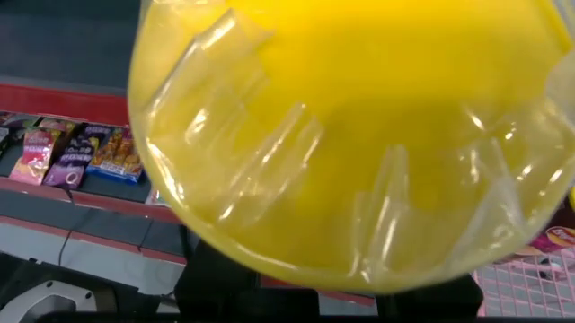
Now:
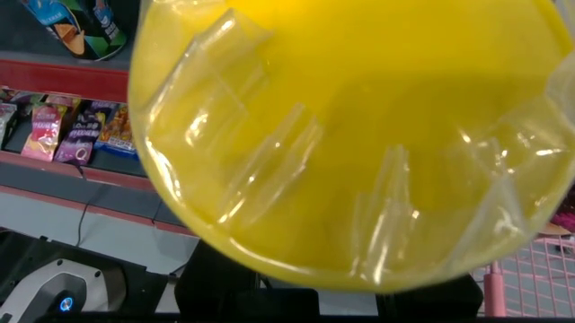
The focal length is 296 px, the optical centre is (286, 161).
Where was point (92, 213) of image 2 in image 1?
[76, 239]
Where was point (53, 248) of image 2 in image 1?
[42, 271]
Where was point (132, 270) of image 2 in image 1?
[123, 292]
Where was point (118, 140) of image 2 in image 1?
[110, 164]
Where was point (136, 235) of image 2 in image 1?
[120, 263]
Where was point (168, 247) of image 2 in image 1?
[154, 275]
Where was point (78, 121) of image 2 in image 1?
[71, 145]
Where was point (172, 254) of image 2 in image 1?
[159, 280]
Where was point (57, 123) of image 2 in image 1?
[49, 147]
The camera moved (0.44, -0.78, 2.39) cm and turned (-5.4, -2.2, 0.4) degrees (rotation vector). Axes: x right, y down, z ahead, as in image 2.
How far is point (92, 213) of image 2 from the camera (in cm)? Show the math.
Match in image 1: (76, 239)
Lens distortion: small
Corrected for the turn = (76, 239) rotated by (5.4, 2.2, -0.4) degrees = (97, 210)
Shift in x = 97 - 92 = 5 px, too small to triangulate
Depth by eye ≈ 123.7 cm
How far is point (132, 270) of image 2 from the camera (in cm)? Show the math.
Match in image 1: (123, 292)
Lens distortion: small
Corrected for the turn = (123, 292) rotated by (5.4, 2.2, -0.4) degrees = (144, 259)
Shift in x = 144 - 132 = 12 px
Pixels from centre = 144 - 286 = -142 px
Depth = (focal length · move right - pixels from centre · move ahead) / shift = (296 · 0.44 - (-142) · 2.39) / 12 = (130.24 - (-339.38)) / 12 = 469.62 / 12 = 39.1 cm
